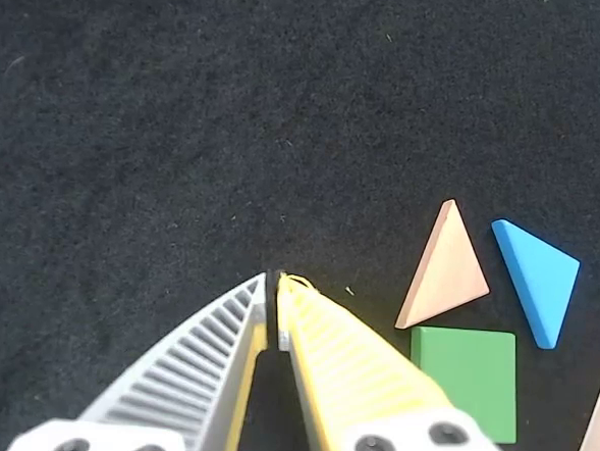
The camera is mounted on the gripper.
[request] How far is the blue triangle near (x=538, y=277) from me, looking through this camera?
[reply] 165 millimetres.
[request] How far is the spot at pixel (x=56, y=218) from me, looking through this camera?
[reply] 144 millimetres.
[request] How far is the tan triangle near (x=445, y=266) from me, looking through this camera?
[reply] 157 millimetres.
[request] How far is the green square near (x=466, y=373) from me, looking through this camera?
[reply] 153 millimetres.
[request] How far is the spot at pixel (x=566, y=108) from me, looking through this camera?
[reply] 186 millimetres.
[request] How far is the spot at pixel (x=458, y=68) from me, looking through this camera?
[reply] 180 millimetres.
